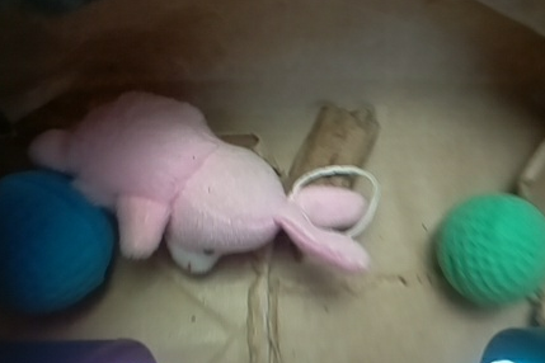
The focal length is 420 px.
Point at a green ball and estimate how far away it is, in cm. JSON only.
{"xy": [496, 237], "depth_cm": 13.4}
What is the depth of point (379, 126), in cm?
17.3
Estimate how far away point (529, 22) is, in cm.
13.9
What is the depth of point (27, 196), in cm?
10.9
